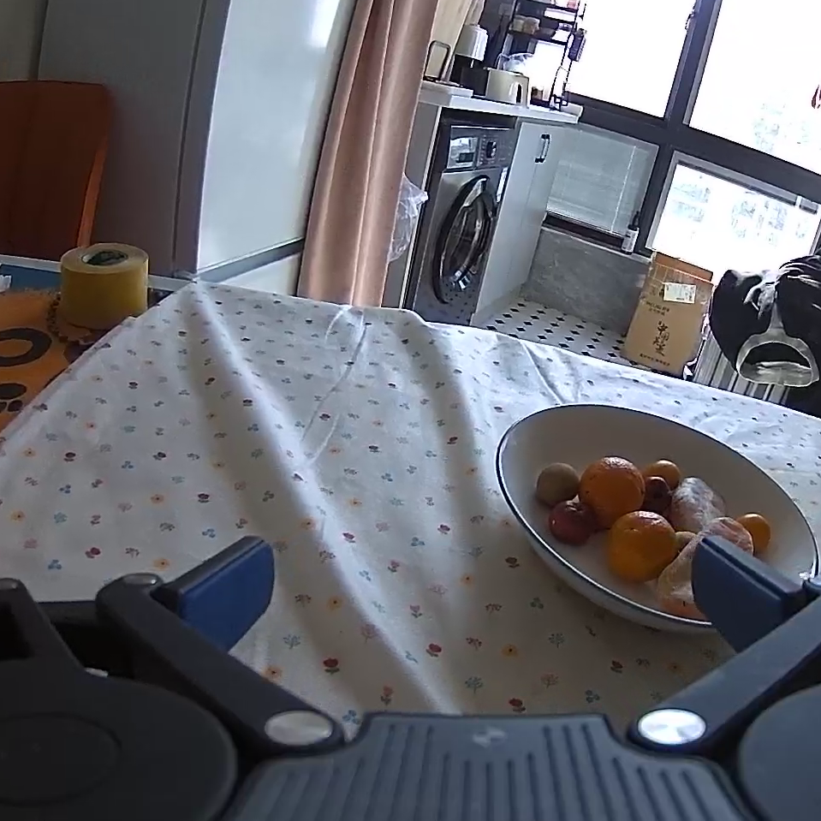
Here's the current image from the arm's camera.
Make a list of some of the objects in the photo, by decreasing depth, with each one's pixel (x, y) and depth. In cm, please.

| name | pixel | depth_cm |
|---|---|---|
| brown paper bag | [664, 335] | 254.2 |
| black washing machine | [472, 163] | 185.5 |
| yellow tape roll | [103, 285] | 43.9 |
| white bowl | [578, 436] | 42.5 |
| orange fruit | [759, 529] | 36.8 |
| orange fruit | [613, 487] | 36.1 |
| orange fruit | [641, 544] | 32.6 |

